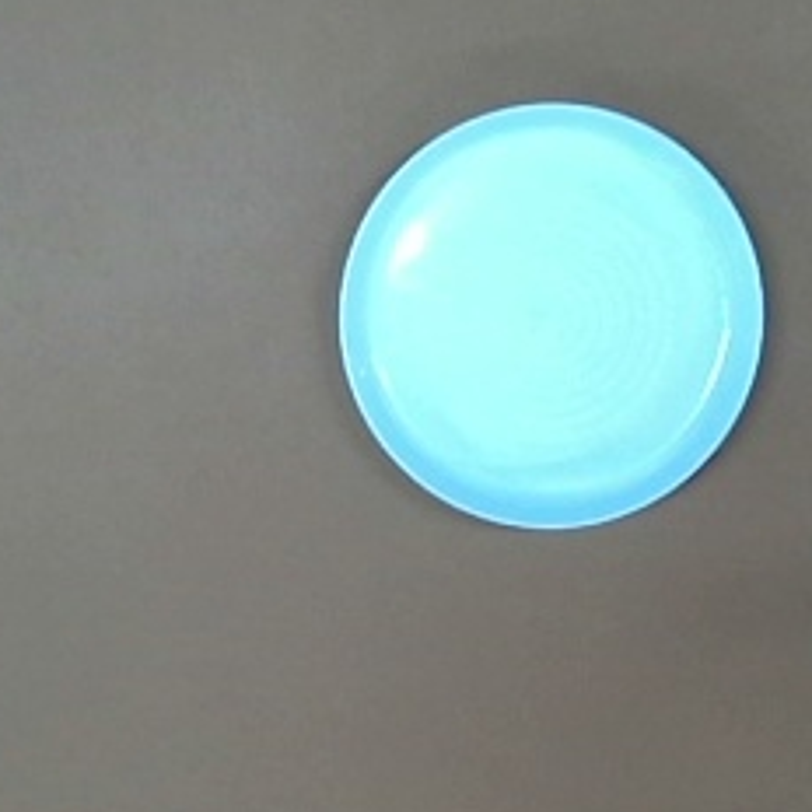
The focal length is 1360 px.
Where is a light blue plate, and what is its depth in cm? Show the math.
Location: (547, 278)
Opposite edges: (341, 316), (761, 316)
Apparent size = 761 - 341 = 420 px
Real size: about 18.6 cm
Distance = focal length * real size / apparent size = 1360 * 18.6 / 420 = 60.2 cm
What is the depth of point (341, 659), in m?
0.645
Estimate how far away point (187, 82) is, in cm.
61.0
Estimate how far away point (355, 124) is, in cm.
60.8
